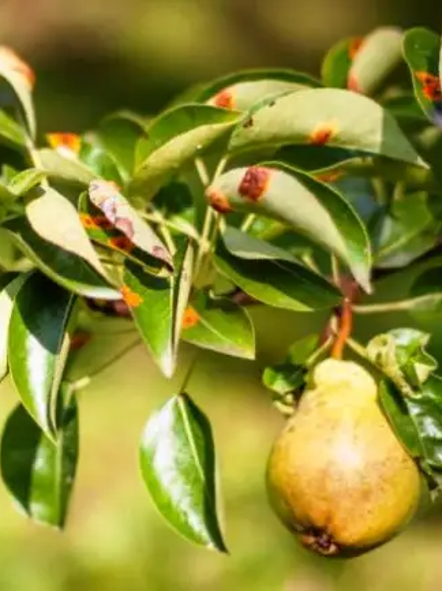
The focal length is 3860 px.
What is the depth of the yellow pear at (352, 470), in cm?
150.6
